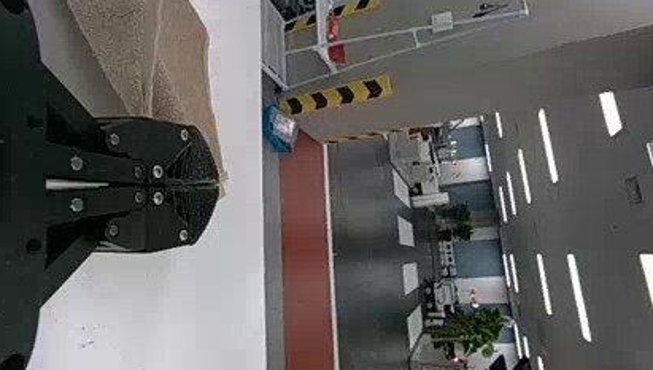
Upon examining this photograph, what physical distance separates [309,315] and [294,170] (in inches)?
42.57

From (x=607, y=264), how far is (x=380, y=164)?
3.253 metres

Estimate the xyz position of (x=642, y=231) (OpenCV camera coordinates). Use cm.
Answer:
(296.6, 43.3, 314.6)

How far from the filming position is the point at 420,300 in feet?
25.543

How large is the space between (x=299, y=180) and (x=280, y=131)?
55.4 centimetres

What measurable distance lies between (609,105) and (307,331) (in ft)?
11.760

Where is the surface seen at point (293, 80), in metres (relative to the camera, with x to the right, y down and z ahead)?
(-0.231, -0.731, 2.402)

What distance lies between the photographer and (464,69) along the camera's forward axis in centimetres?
200.6

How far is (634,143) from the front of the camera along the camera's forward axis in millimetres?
3065

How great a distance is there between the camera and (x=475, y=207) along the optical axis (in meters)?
12.138

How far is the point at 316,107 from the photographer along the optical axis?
239.1 cm

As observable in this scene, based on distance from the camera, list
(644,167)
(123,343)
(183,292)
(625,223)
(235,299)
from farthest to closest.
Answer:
(625,223), (644,167), (235,299), (183,292), (123,343)

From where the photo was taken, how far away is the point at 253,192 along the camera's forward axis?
542 millimetres

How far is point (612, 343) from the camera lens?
4.171 m

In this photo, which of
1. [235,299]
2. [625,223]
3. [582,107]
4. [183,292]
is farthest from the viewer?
[582,107]

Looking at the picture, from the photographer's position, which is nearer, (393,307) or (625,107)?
(625,107)

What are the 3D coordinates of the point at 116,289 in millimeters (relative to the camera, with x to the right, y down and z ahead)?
(-192, 96, 318)

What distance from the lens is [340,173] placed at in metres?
3.705

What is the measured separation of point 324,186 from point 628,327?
12.187ft

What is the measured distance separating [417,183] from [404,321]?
13.509ft

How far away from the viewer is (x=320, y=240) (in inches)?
115.31

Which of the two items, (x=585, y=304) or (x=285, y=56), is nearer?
(x=285, y=56)

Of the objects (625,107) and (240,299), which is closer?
(240,299)
